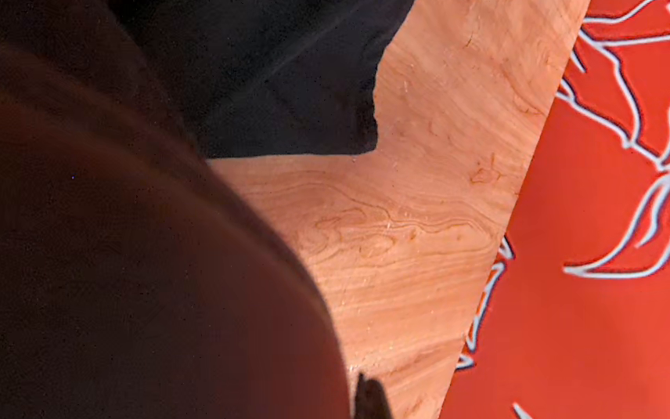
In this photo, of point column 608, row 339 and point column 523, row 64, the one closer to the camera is point column 523, row 64.
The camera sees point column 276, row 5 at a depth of 0.184 m.
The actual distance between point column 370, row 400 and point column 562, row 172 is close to 0.645 m.
